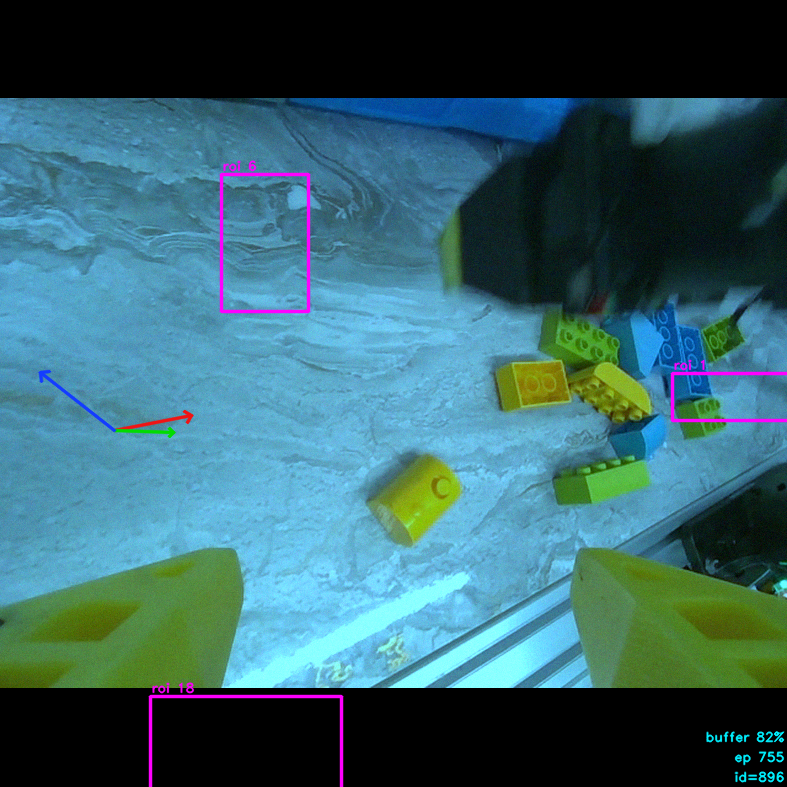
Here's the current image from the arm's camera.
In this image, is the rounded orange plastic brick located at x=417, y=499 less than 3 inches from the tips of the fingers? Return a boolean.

False

